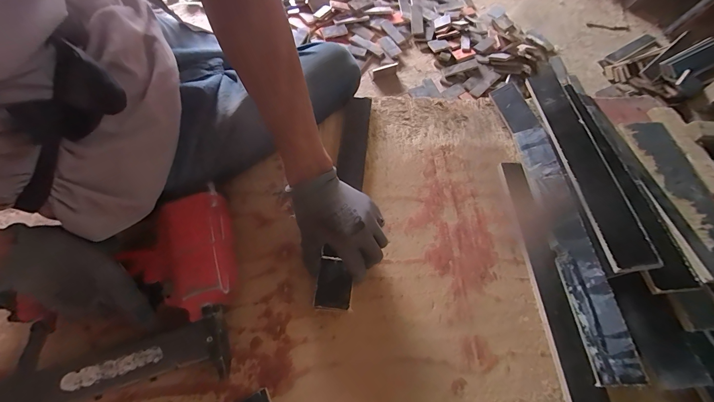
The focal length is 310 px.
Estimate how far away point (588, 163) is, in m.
0.48
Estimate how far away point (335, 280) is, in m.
0.41
